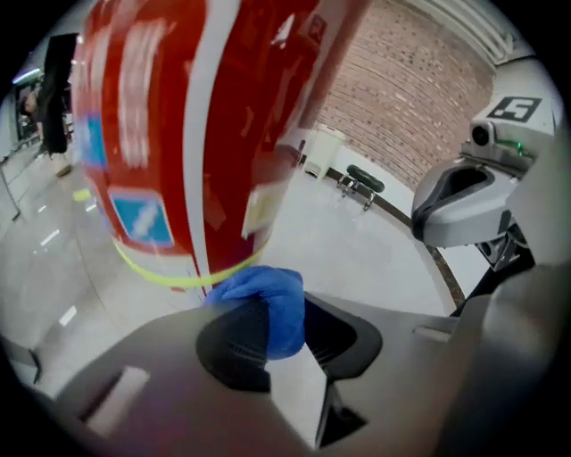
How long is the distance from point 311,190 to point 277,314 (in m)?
0.801

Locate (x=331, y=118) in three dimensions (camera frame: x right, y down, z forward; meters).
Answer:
(0.473, -1.063, 1.077)

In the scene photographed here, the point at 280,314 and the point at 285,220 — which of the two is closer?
the point at 280,314

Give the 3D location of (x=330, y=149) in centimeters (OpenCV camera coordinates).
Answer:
(35.3, -57.4, 90.0)

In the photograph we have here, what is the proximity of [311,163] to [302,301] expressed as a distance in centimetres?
110.0

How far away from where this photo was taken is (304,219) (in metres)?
0.530

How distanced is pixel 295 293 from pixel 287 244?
31.0 centimetres

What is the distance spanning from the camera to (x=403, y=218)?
3.972ft

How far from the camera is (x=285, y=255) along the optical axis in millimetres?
359

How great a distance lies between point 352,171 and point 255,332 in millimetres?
1070

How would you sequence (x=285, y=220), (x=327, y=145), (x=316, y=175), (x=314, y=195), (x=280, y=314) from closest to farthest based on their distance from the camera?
(x=280, y=314), (x=285, y=220), (x=314, y=195), (x=327, y=145), (x=316, y=175)

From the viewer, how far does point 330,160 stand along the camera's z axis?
0.976m

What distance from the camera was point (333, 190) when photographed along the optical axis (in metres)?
0.978

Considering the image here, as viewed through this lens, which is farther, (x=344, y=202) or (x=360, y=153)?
(x=360, y=153)

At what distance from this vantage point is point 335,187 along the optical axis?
106.4cm

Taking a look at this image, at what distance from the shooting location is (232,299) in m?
0.077

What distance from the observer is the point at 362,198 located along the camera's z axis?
1144 mm
